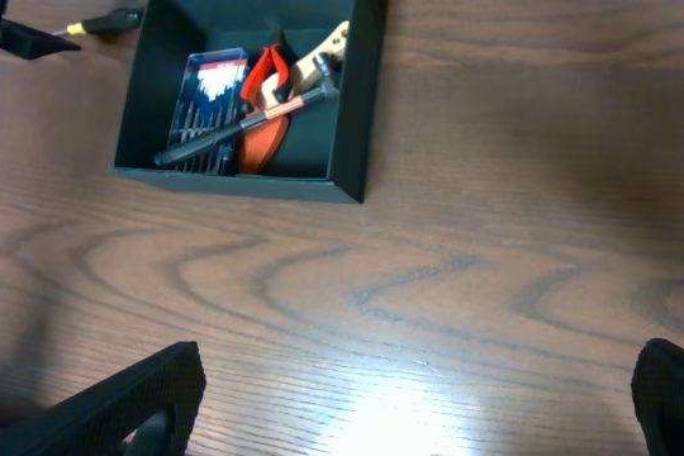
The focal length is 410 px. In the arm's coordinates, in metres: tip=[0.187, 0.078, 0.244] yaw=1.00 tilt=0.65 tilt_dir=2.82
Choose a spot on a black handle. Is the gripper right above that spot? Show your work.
Black handle: at (198, 146)
Going straight down, the gripper lands at: (452, 329)
Gap right in the image ≈ -0.213 m
Gap up in the image ≈ 0.153 m
Image right, in the arm's axes = (cos(yaw), sin(yaw)) = (cos(1.00), sin(1.00)) = (0.540, 0.841)
Image up, in the arm's axes = (-sin(yaw), cos(yaw)) = (-0.841, 0.540)
Move = gap right · image right + gap up · image up = -0.213 · (0.540, 0.841) + 0.153 · (-0.841, 0.540) = (-0.244, -0.097) m
Goal = tip + move = (0.187, 0.078) + (-0.244, -0.097) = (-0.057, -0.019) m
Length of the move = √((-0.244)² + (-0.097)²) = 0.263 m
Lined up (within 0.02 m)? 0.263 ≥ 0.02, so no
